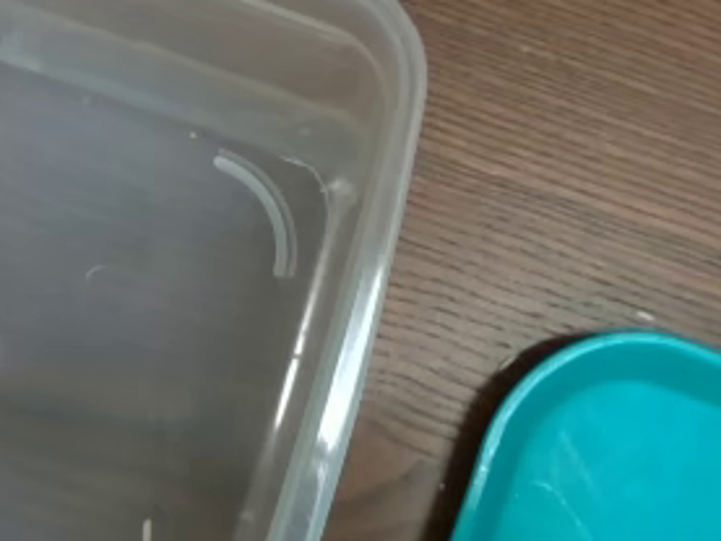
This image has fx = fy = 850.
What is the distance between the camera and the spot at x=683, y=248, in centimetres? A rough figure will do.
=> 26
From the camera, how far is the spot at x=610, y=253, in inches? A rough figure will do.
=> 10
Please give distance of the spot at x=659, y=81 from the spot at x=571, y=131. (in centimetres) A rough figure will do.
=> 3
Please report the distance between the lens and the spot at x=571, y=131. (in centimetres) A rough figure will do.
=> 26
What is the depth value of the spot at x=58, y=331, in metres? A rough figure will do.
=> 0.24
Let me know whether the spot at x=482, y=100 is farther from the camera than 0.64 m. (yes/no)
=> No
